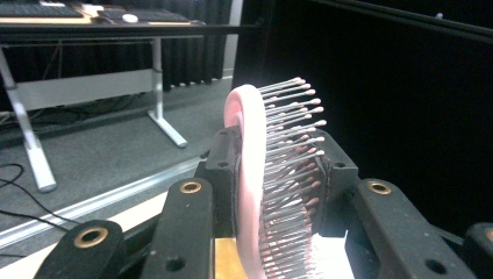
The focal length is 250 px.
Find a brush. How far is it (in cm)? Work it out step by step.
Position in the image: (281, 187)
Edges: (240, 179), (326, 177)
Span in the image = √((326 - 240)² + (179 - 177)²) = 86 px
Real span ≈ 2.8 cm
Distance from the camera = focal length × real span / span in the image = 250 × 2.8 / 86 = 8.1 cm
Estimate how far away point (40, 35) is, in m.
0.766
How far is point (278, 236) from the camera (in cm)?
8.6
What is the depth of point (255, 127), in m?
0.080
